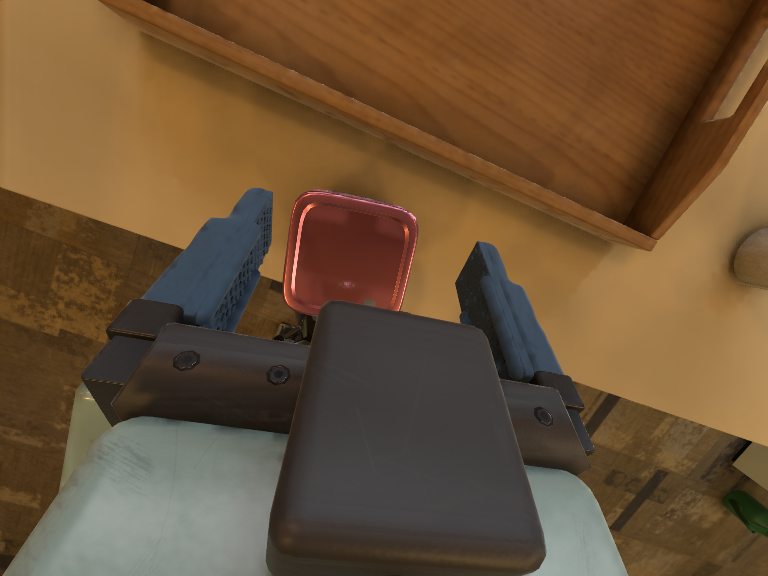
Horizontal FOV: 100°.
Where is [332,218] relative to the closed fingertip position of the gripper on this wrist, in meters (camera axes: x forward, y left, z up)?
(0.033, 0.025, 0.018)

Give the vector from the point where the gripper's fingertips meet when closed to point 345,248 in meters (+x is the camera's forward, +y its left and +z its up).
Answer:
(0.038, 0.018, 0.001)

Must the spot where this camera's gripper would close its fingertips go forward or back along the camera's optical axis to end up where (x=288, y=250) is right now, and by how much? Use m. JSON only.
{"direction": "forward", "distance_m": 0.035}

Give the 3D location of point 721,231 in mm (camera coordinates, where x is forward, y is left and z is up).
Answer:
(341, -355, 59)

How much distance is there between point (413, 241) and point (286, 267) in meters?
0.078

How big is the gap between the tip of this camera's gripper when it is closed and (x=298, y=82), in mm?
152

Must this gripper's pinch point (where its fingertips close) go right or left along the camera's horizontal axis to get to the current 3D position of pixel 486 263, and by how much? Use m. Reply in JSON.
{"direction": "right", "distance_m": 0.050}

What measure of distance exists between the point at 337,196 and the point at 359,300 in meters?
0.064

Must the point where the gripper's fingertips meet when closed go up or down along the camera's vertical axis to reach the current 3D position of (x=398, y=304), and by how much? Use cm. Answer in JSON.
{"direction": "down", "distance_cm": 3.3}

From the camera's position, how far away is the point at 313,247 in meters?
0.193

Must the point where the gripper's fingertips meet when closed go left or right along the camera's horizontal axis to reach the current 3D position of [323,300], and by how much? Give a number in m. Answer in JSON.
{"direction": "left", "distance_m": 0.033}

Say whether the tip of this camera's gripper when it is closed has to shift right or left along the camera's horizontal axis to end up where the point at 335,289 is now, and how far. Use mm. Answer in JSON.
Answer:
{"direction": "left", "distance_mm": 25}

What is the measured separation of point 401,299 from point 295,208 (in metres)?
0.084

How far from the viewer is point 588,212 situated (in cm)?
27.5

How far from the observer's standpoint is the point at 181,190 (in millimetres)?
283

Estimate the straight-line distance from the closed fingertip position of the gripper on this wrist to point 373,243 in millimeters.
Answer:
39

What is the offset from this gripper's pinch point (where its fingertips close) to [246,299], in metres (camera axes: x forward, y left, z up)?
(-0.034, 0.047, -0.027)

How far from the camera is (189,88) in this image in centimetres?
26.1

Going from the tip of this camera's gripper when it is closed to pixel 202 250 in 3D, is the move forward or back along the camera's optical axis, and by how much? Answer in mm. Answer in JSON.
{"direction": "back", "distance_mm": 55}

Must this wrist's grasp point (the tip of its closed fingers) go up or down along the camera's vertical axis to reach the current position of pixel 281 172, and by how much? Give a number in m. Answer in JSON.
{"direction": "up", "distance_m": 0.079}
